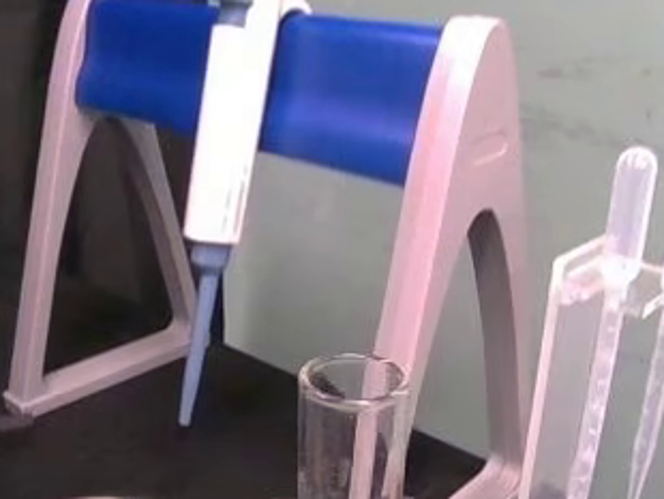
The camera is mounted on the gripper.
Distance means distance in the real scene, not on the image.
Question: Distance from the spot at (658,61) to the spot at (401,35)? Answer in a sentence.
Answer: Measured point to point, the spot at (401,35) and the spot at (658,61) are 40.0 centimetres apart.

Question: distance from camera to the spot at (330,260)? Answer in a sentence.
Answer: The spot at (330,260) lies at roughly 97.7 centimetres from the camera.

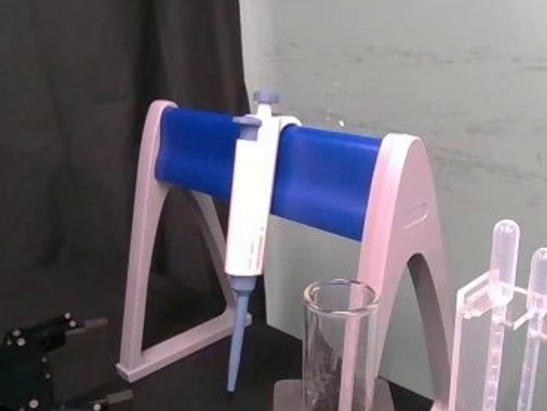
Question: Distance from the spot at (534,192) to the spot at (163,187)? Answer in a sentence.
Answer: Measured point to point, the spot at (163,187) and the spot at (534,192) are 45.7 centimetres apart.

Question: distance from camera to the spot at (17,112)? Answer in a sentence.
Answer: The spot at (17,112) lies at roughly 80.0 centimetres from the camera.

